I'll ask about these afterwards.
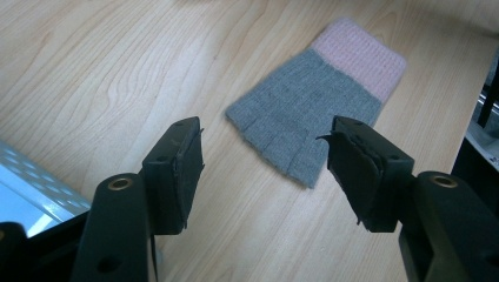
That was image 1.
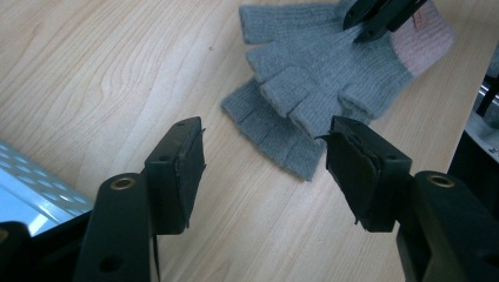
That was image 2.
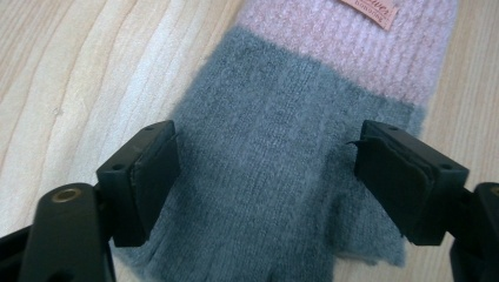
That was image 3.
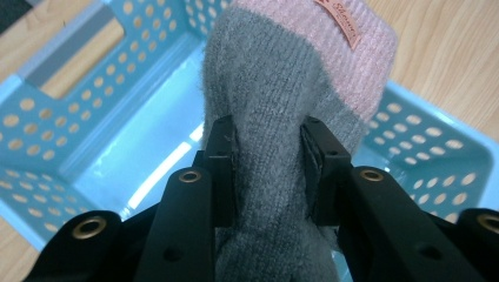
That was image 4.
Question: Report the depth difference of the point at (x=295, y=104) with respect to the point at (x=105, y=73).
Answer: Roughly -0.123 m.

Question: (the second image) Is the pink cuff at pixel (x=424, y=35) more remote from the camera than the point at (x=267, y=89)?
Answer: Yes.

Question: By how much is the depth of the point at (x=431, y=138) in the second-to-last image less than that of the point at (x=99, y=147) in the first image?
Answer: 0.064 m.

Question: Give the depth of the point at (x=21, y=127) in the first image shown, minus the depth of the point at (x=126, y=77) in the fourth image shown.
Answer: -0.053 m.

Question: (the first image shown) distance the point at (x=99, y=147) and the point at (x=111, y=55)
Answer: Roughly 0.080 m.

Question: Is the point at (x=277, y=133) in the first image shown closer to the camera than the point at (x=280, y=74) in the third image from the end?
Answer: No.

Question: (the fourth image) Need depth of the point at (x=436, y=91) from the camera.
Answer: Roughly 0.259 m.

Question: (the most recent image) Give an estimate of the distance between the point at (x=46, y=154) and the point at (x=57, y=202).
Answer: Roughly 0.049 m.

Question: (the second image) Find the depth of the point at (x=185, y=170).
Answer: Roughly 0.084 m.

